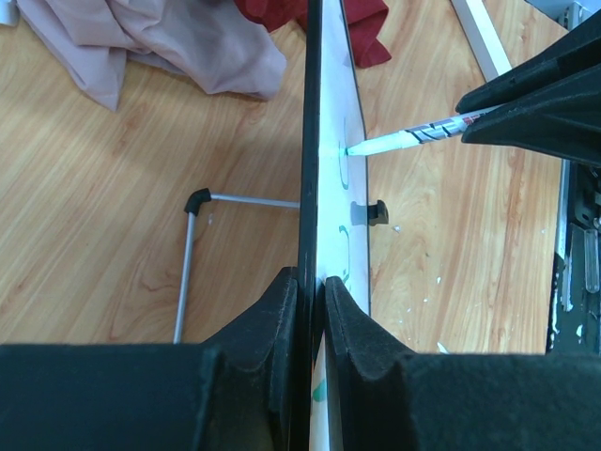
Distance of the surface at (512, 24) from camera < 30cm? No
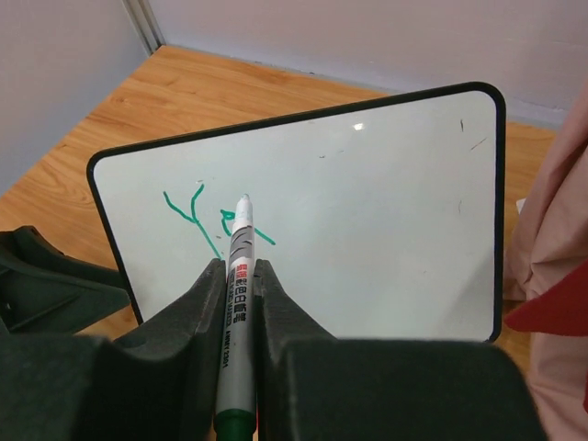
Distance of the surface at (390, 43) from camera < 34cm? No
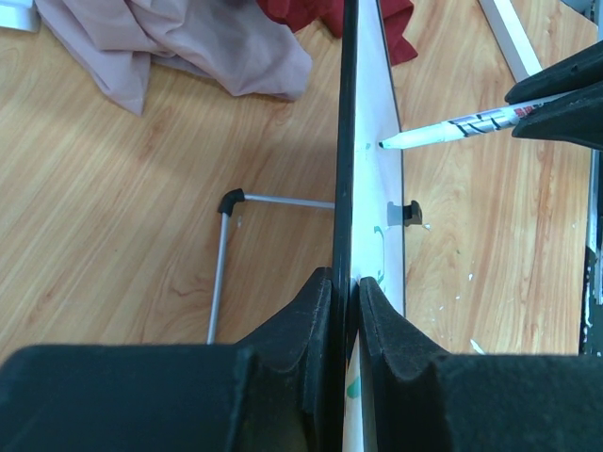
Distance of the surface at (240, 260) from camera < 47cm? Yes
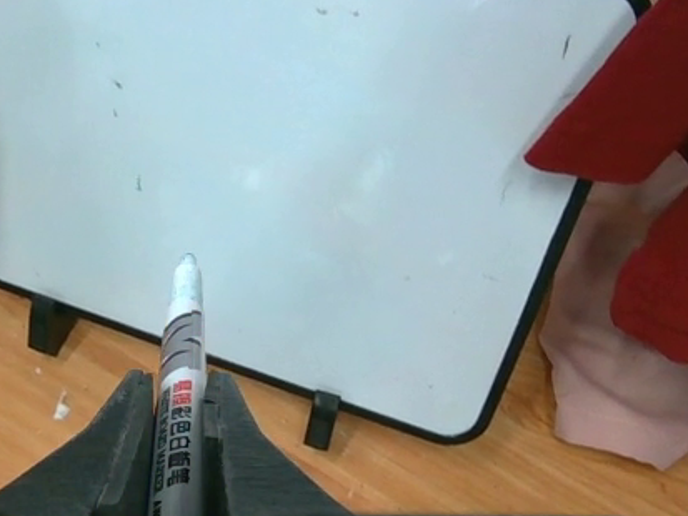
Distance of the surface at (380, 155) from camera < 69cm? Yes
